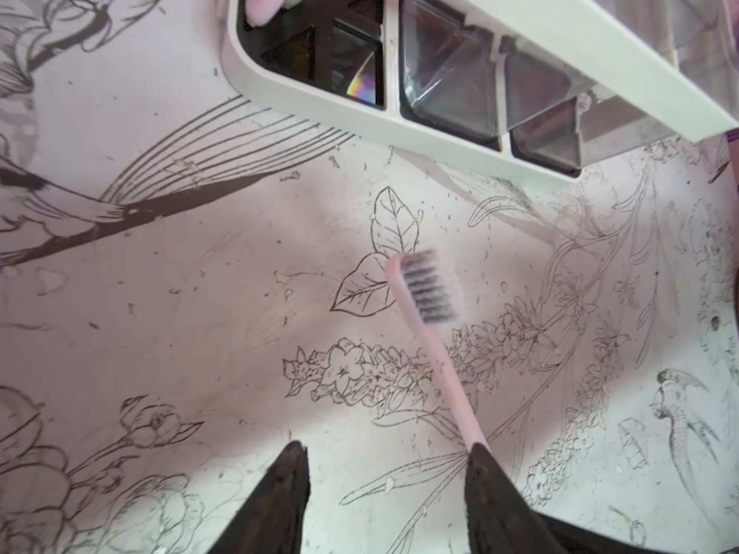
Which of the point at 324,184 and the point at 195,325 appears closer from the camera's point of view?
the point at 195,325

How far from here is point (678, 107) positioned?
0.14 metres

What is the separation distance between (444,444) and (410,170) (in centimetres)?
13.4

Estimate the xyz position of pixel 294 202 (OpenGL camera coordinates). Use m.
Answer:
(-0.032, 0.030, -0.153)

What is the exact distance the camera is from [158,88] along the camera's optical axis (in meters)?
0.13

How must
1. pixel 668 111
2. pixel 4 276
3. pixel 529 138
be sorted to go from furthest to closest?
pixel 529 138 > pixel 668 111 > pixel 4 276

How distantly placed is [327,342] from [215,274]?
52 mm

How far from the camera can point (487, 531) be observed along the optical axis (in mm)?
76

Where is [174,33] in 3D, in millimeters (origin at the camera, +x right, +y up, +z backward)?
(-76, 90, -138)

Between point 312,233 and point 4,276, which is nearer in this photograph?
point 4,276

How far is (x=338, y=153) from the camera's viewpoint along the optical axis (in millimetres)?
165

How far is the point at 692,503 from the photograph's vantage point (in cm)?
28.7

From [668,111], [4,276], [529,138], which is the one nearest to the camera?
[4,276]

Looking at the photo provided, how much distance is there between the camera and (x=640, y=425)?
0.26m

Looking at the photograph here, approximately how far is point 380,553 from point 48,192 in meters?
0.18

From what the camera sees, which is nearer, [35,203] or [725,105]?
[35,203]

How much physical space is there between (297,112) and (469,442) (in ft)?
0.47

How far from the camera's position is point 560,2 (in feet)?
0.31

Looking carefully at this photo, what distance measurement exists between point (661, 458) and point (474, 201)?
260mm

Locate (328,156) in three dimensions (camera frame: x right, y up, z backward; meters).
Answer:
(-0.019, 0.053, -0.163)

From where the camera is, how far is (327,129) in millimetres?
164

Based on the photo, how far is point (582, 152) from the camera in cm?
22.3

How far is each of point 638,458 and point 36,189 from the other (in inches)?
14.83
